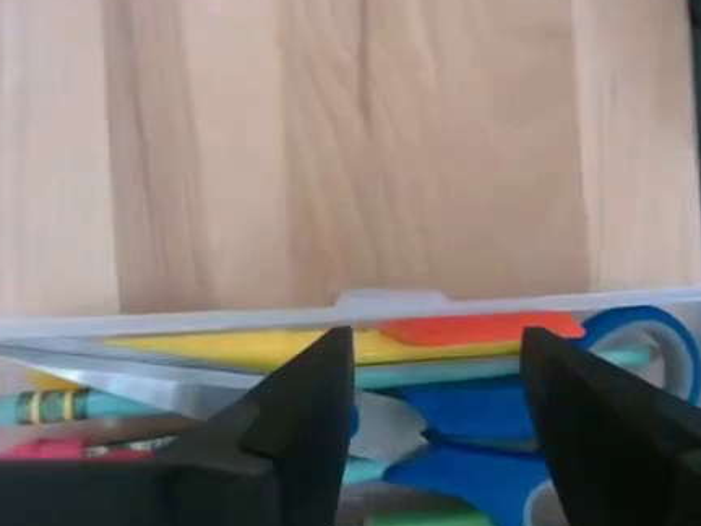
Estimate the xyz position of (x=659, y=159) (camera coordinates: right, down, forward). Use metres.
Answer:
(0.103, -0.034, 0.166)

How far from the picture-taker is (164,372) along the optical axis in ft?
0.403

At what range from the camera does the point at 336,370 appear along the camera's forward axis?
0.087 m

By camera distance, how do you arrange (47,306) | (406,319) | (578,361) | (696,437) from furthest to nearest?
(47,306), (406,319), (578,361), (696,437)

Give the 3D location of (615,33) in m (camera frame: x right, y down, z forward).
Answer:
(0.087, -0.075, 0.164)

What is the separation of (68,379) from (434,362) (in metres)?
0.084

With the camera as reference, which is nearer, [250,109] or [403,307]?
[403,307]

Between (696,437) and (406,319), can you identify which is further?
(406,319)

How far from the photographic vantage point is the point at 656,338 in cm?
13.6

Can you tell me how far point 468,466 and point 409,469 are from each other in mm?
15

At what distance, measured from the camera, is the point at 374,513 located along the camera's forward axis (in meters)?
0.140

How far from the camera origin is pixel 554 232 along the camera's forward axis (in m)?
0.161

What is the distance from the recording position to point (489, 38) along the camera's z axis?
0.159m

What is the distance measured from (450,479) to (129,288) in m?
0.099

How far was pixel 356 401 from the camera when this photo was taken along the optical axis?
13.2 centimetres

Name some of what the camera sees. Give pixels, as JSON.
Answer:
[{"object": "clear box", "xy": [356, 309]}]

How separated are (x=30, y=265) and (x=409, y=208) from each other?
0.341ft

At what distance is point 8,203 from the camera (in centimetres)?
14.4
